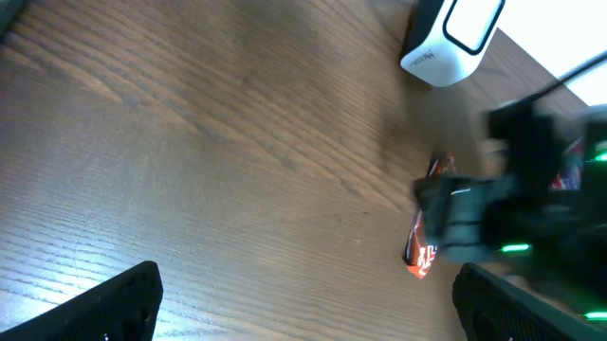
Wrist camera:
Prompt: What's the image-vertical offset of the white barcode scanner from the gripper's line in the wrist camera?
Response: Nudge it 0.066 m up.

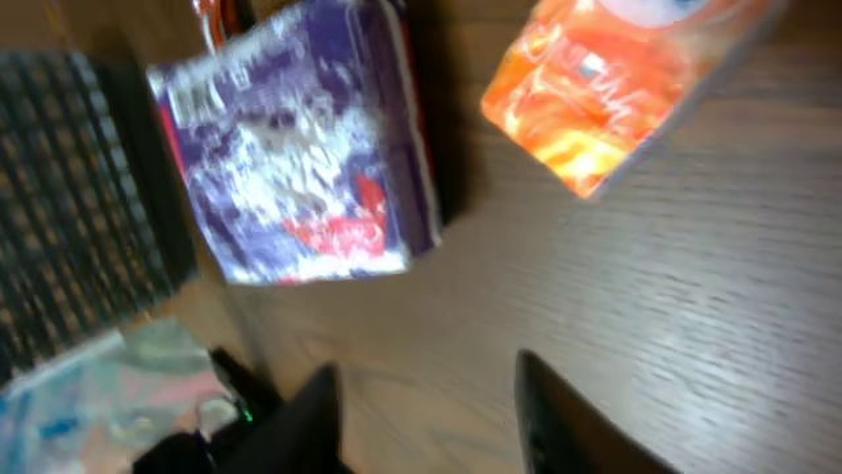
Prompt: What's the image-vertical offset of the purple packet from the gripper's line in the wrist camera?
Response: Nudge it 0.043 m up.

